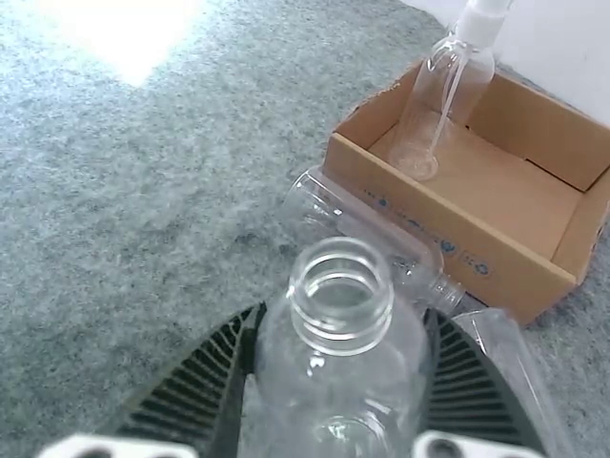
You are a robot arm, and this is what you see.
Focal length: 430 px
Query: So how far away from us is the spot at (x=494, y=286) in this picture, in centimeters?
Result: 25 cm
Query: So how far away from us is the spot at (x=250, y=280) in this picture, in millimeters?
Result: 255 mm
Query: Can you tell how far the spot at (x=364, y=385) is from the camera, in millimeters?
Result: 106 mm
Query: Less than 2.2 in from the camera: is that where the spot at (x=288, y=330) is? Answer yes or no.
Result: no
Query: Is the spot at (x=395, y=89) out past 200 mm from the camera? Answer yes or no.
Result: yes
